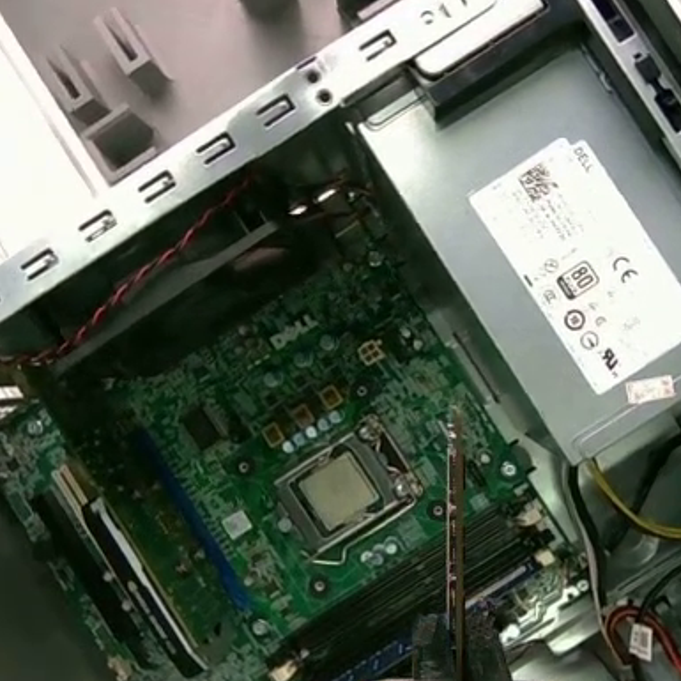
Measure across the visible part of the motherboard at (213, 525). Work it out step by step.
True span ≈ 24.4 cm
Opposite edges: (69, 592), (482, 402)
Apparent span = √((482 - 69)² + (592 - 402)²) = 455 px
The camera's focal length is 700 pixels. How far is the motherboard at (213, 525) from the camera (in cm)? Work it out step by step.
Depth = focal length · true span / apparent span = 700 · 24.4 / 455 = 37.5 cm
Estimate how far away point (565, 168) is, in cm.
22.9
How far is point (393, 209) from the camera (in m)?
0.28
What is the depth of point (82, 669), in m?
0.35
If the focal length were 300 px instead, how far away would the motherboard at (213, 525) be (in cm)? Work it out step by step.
Depth = focal length · true span / apparent span = 300 · 24.4 / 455 = 16.1 cm
